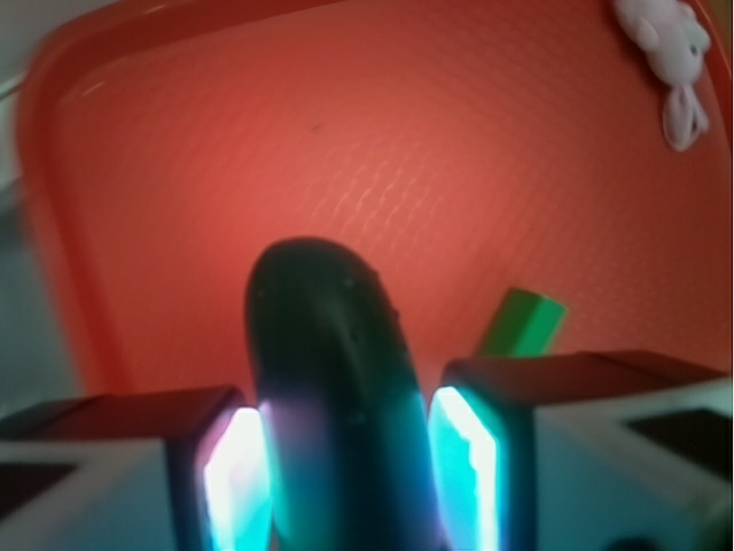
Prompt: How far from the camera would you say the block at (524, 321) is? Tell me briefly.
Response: Roughly 17.3 centimeters from the viewpoint.

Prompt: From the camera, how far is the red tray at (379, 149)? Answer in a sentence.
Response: It's about 17.1 centimeters away.

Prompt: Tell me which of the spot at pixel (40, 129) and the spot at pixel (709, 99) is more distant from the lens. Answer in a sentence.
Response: The farther one is the spot at pixel (709, 99).

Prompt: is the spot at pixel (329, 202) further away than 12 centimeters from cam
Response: Yes

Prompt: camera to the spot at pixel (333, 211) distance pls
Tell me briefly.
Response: About 17.3 centimeters from the camera.

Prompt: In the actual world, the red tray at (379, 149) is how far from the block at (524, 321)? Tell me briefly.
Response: Approximately 10.3 centimeters.

